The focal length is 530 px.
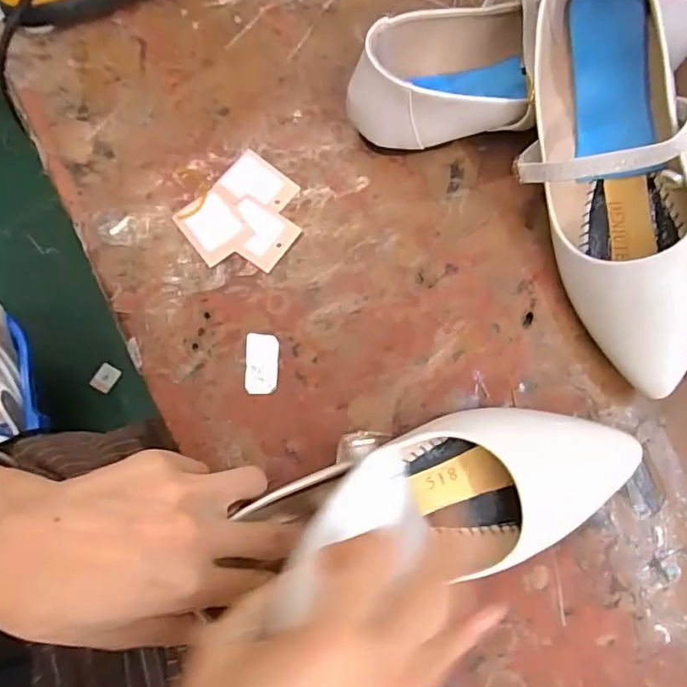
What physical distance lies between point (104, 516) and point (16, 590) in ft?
0.130

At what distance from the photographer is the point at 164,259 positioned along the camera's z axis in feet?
1.255

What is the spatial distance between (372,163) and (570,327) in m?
0.181

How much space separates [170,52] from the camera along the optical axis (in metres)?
0.426

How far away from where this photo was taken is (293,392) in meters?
0.354

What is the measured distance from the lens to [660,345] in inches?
11.86

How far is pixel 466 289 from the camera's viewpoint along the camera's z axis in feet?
1.173

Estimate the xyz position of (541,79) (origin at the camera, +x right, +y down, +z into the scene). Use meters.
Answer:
(0.126, -0.165, 0.327)

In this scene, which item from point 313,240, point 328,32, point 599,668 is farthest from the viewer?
point 328,32

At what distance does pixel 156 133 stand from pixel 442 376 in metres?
0.268

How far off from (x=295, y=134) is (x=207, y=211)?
8.5 cm

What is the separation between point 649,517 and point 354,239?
268 millimetres

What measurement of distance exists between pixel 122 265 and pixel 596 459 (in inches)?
13.05

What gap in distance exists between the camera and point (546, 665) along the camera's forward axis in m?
0.299

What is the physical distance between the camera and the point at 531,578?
309 millimetres

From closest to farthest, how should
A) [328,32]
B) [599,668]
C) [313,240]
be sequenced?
[599,668], [313,240], [328,32]

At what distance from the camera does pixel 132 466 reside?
0.848 feet

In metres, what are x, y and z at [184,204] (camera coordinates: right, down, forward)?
(-0.107, -0.096, 0.393)

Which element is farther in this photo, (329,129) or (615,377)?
(329,129)

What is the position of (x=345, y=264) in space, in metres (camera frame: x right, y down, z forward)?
(0.004, -0.054, 0.374)

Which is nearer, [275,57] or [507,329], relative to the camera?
[507,329]

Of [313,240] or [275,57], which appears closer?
[313,240]

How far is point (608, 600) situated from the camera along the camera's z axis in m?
0.302
